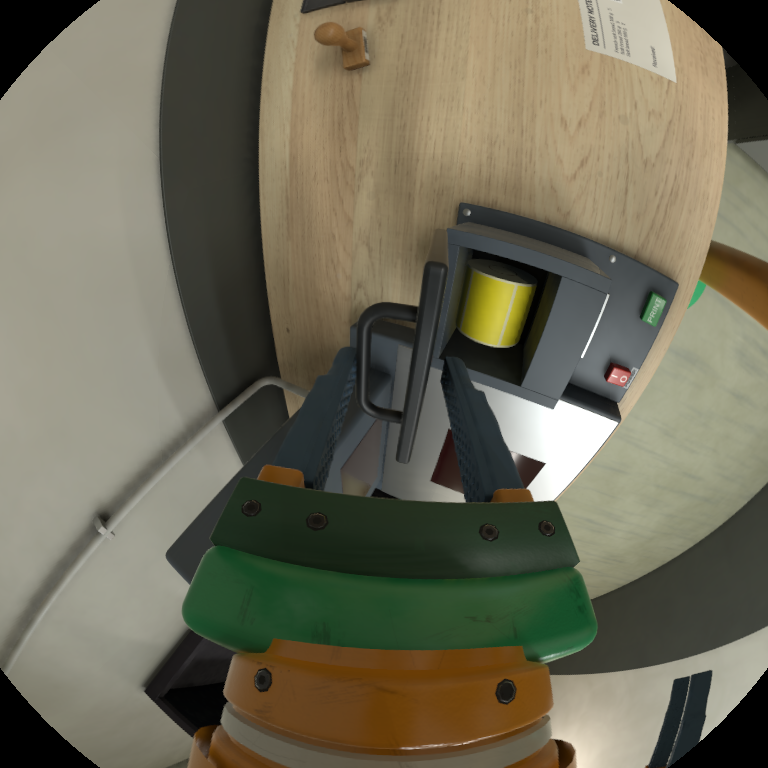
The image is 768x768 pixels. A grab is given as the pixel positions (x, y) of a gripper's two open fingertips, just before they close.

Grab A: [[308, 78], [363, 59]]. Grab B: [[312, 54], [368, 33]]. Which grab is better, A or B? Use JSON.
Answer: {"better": "B", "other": "misses"}

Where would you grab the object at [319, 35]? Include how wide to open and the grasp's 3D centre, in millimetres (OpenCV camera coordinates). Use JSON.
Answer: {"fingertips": [[335, 61], [340, 19]], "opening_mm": 64, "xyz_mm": [-49, -365, 140]}

